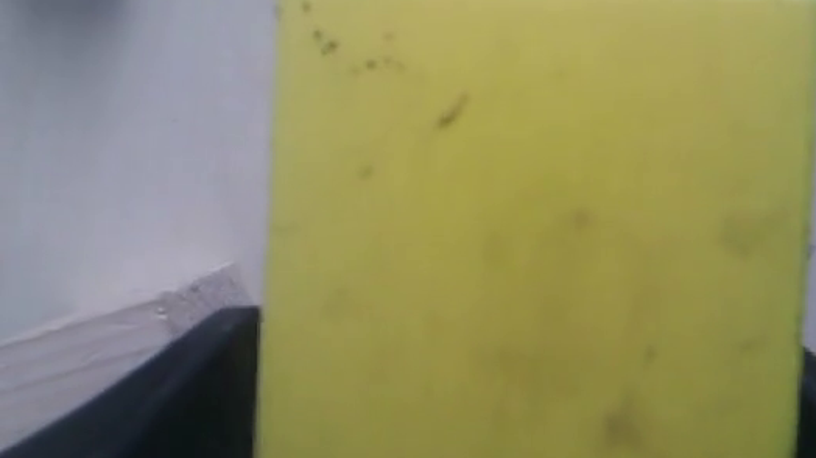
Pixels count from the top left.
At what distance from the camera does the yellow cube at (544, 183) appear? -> Approx. 8.4cm.
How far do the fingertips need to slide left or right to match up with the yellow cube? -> Right 0.4cm.
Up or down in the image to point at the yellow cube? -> Up.
